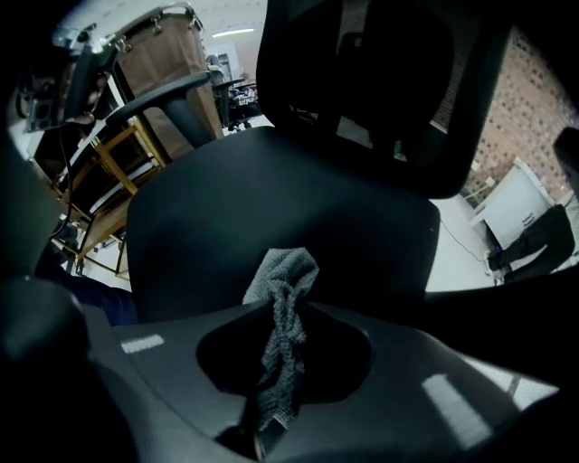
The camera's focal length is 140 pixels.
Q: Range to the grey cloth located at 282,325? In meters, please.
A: Roughly 0.088 m from the viewpoint.
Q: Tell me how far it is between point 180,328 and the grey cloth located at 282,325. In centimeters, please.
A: About 6.7 cm apart.
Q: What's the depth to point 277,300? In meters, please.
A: It's about 0.094 m away.
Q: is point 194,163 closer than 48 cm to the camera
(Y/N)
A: Y
